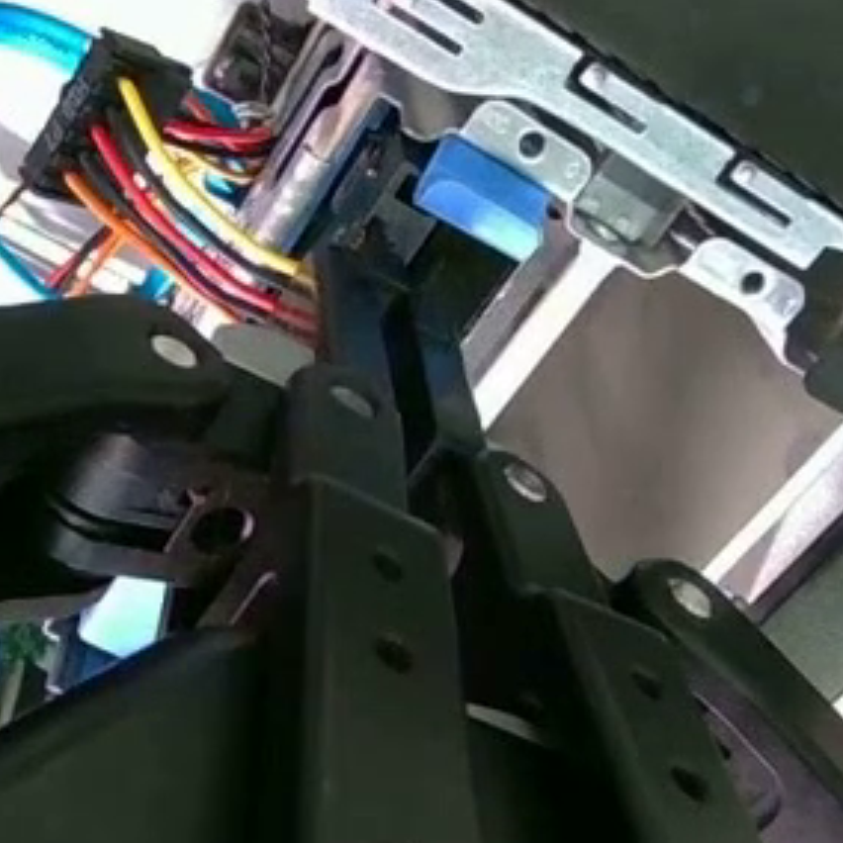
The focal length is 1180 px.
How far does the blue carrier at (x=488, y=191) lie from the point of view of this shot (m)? It's about 0.149 m away.
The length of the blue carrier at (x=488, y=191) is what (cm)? close to 1.7 cm
